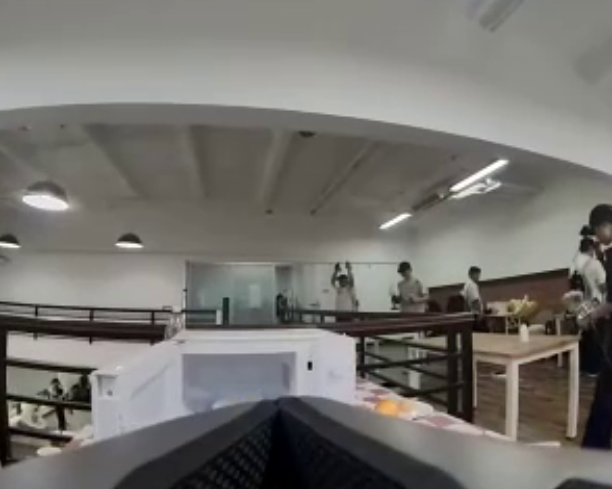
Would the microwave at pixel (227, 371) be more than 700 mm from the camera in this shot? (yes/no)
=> Yes.
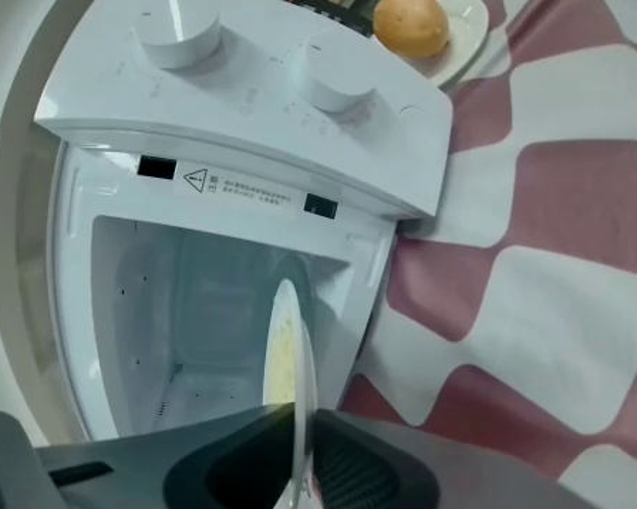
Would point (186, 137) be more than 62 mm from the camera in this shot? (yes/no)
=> Yes.
